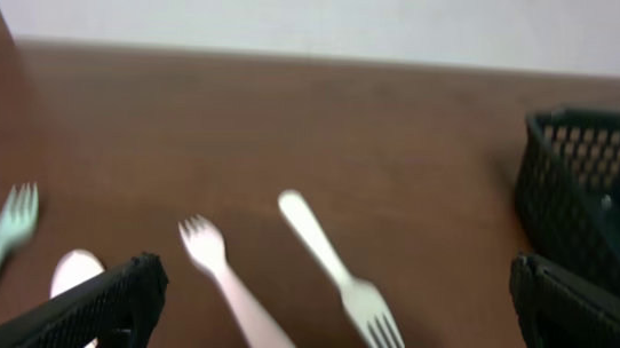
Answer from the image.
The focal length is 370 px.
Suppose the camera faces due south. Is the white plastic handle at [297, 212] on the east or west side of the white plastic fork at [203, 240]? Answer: West
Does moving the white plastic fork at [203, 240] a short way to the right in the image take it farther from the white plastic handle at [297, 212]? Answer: No
